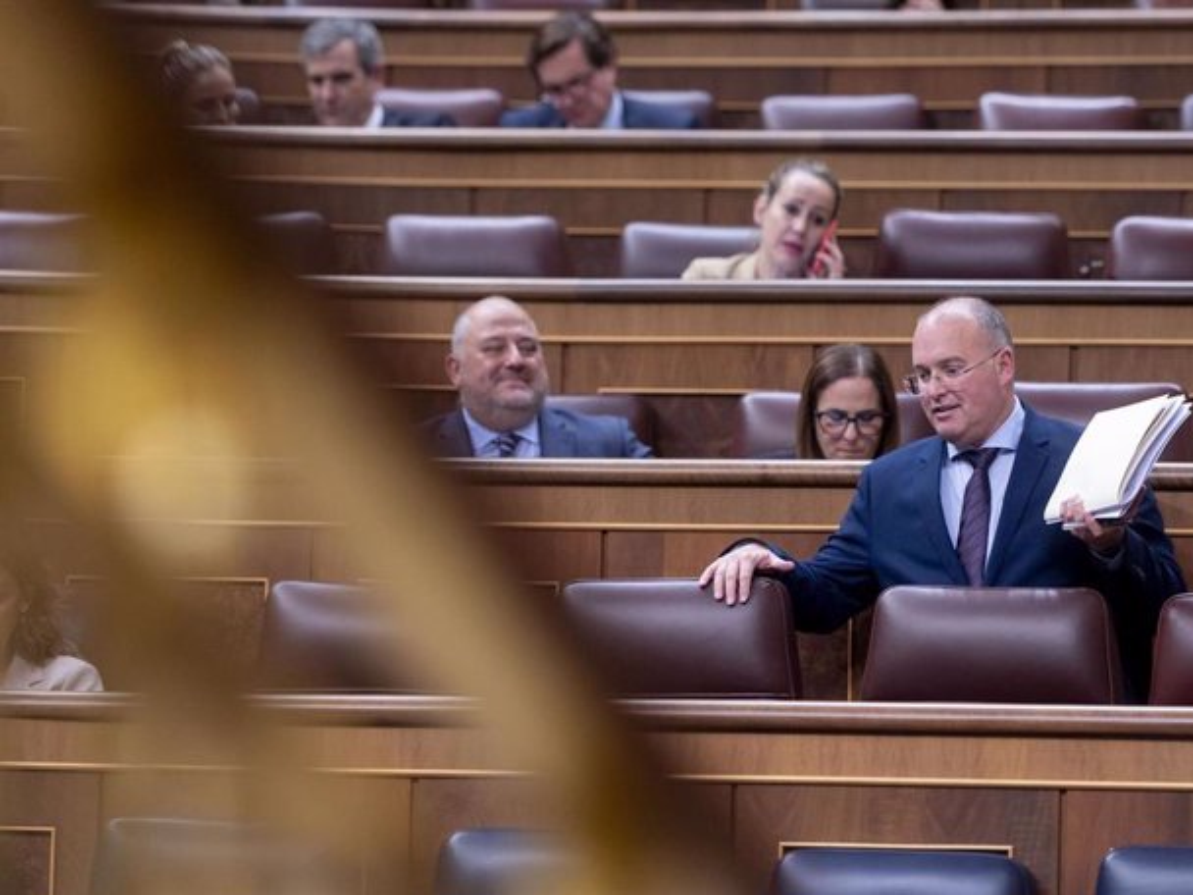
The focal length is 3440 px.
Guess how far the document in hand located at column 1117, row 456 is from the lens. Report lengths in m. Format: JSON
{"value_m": 4.97}
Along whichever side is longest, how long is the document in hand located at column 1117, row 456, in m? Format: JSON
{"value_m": 0.27}
